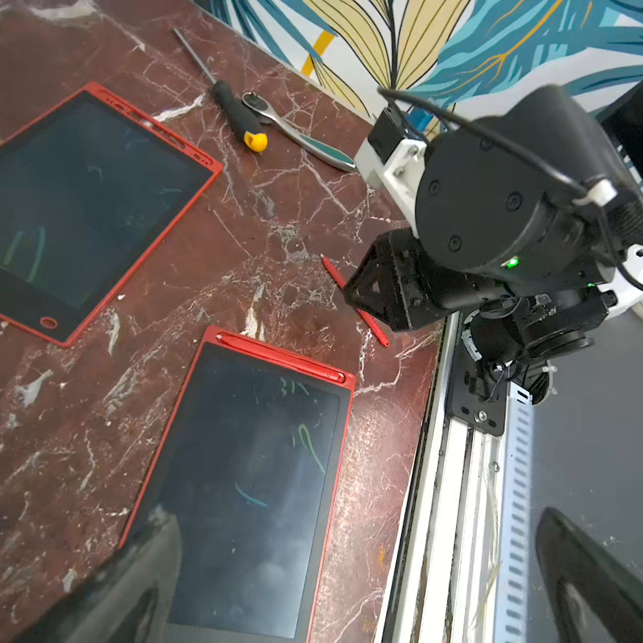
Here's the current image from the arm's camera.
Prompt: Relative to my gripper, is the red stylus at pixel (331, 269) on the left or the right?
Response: left

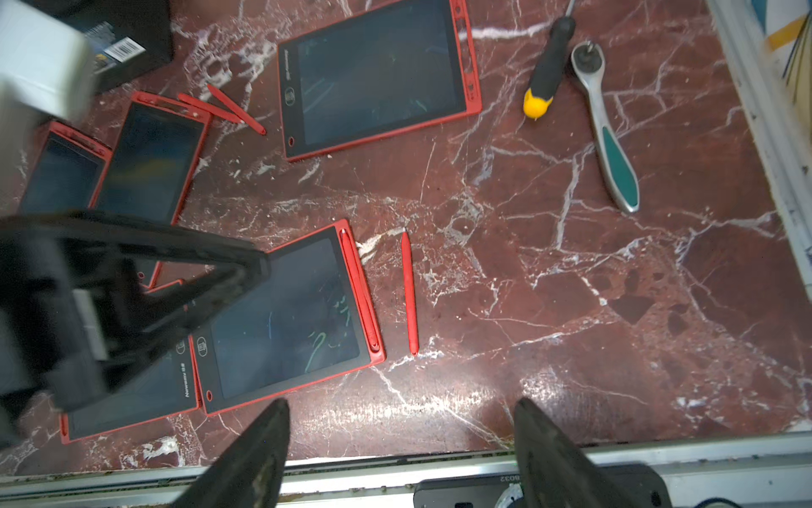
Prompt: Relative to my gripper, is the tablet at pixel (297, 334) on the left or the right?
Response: left

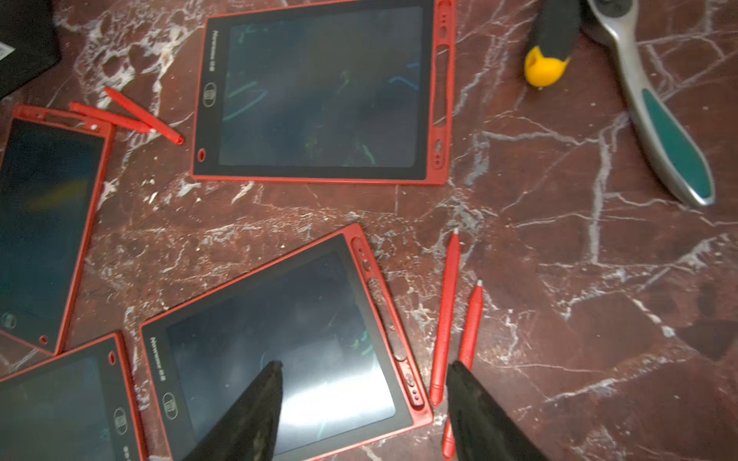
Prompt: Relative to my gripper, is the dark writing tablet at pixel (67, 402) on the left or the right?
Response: left

